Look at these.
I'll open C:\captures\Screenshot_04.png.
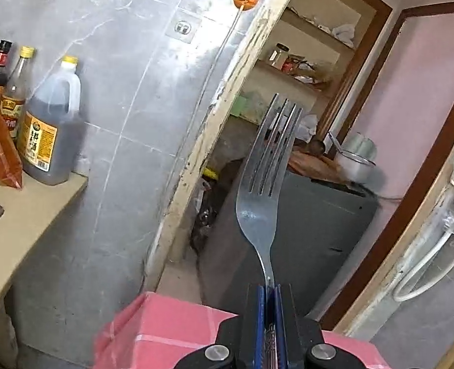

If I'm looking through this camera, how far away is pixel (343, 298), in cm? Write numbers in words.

One hundred two centimetres

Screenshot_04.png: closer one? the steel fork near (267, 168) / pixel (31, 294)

The steel fork near (267, 168)

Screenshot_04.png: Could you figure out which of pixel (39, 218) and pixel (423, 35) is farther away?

Pixel (423, 35)

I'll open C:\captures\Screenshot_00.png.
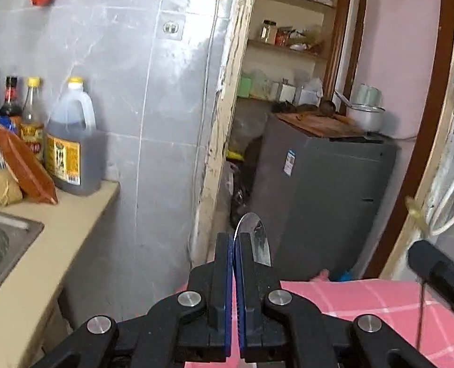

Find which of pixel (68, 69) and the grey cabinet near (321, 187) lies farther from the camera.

The grey cabinet near (321, 187)

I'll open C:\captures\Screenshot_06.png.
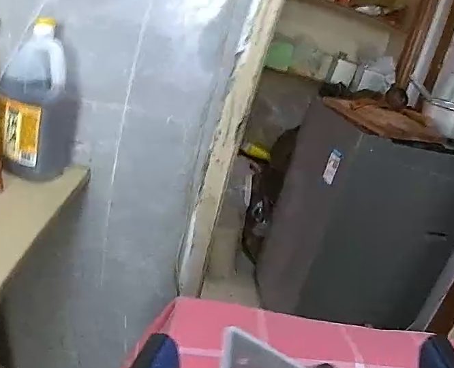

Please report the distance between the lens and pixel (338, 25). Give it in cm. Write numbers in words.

One hundred ninety-three centimetres

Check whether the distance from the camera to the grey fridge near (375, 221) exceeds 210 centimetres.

No

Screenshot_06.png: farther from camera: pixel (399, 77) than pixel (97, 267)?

Yes

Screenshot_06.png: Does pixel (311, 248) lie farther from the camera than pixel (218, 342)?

Yes

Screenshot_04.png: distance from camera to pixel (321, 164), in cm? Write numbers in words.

One hundred thirty centimetres

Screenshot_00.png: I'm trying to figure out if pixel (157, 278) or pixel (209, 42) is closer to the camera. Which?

Pixel (209, 42)

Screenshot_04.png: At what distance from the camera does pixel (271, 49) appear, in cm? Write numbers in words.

One hundred eighty-four centimetres

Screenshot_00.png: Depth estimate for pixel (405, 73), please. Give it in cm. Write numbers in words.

One hundred twelve centimetres

